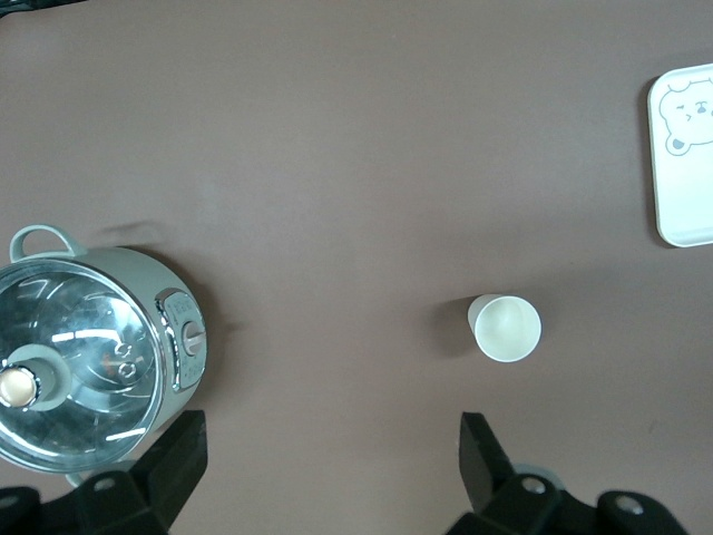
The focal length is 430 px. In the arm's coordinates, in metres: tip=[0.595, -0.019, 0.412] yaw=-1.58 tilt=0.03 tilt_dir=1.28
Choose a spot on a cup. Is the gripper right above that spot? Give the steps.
Cup: at (506, 326)
Where the gripper would land: (362, 294)
Error right in the image ≈ 0.182 m
Error up in the image ≈ -0.038 m
Image right, in the arm's axes = (cos(yaw), sin(yaw)) = (cos(-1.58), sin(-1.58)) = (-0.009, -1.000)
Image up, in the arm's axes = (-sin(yaw), cos(yaw)) = (1.000, -0.009)
Move = error right · image right + error up · image up = 0.182 · (-0.009, -1.000) + (-0.038) · (1.000, -0.009) = (-0.040, -0.182) m
Target = tip + move = (0.595, -0.019) + (-0.040, -0.182) = (0.555, -0.201) m
Length of the move = √((-0.040)² + (-0.182)²) = 0.186 m
Lined up (within 0.02 m)? 0.186 ≥ 0.02, so no
